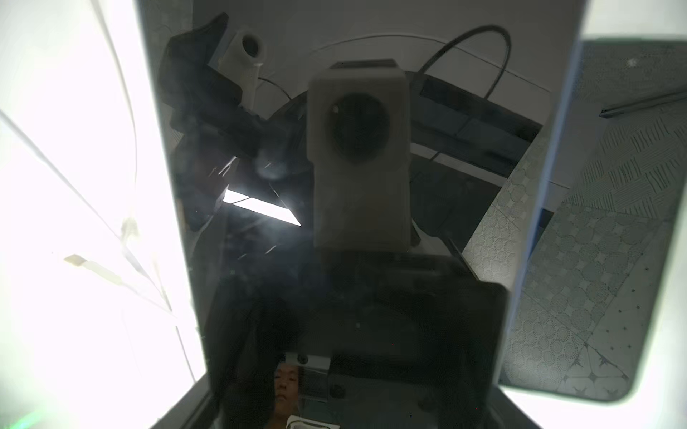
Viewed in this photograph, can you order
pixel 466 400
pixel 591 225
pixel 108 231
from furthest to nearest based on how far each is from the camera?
pixel 108 231, pixel 591 225, pixel 466 400

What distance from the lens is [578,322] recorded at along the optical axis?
0.111 m

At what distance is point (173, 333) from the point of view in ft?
0.483

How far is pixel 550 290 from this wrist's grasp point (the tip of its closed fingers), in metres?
0.100

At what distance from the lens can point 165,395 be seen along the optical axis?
15.3cm

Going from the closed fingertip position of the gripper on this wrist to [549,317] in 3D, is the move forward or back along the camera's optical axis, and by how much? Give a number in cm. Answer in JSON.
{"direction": "forward", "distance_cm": 1.8}

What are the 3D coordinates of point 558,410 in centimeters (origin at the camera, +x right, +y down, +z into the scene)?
(10.7, 9.2, 11.7)

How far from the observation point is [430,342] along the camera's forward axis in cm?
6.6

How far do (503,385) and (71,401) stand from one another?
0.886ft

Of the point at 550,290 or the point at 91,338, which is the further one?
the point at 91,338

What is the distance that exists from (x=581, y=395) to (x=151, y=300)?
9.24 inches

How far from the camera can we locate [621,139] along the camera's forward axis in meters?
0.102

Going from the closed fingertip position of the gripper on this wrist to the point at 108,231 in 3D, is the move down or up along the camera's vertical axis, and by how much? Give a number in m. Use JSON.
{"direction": "up", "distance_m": 0.039}

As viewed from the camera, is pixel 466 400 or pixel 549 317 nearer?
pixel 466 400

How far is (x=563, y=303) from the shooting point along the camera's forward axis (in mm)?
111

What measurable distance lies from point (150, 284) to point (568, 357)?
22.6 cm

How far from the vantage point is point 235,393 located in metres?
0.071

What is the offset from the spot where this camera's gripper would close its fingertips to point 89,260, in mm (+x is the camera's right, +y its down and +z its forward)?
(-156, -21, 53)

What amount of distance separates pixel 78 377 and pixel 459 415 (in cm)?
23.3

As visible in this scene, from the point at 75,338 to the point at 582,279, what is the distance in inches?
11.46

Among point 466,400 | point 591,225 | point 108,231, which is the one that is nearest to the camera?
point 466,400

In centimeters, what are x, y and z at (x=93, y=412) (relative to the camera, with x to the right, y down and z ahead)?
(-16.6, 12.7, 16.2)

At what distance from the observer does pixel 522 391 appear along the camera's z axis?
119mm

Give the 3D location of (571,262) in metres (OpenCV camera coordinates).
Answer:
(0.106, 0.023, 0.109)

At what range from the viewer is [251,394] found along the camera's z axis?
0.073 m

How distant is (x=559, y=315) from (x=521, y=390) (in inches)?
1.58

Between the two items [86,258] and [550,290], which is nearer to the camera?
[550,290]
